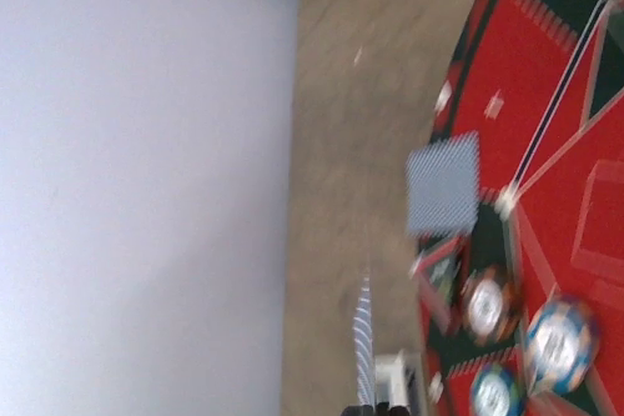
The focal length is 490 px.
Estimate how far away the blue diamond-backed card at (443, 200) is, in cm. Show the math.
Physical size ≈ 6.7 cm
Endpoints: (443, 141), (443, 234)
Apparent size = 234 - 141 = 93 px
Depth = focal length * physical size / apparent size = 490 * 6.7 / 93 = 35.3 cm
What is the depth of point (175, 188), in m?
0.687
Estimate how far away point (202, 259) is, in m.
0.717
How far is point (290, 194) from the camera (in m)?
0.691
